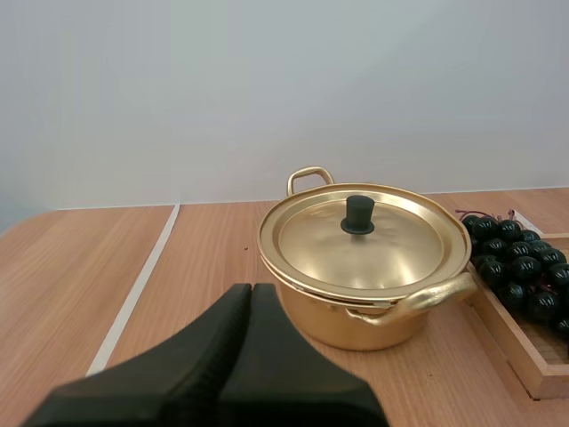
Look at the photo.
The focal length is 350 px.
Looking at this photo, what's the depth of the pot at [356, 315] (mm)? 228 mm
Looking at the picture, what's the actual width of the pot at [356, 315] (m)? 0.159 m
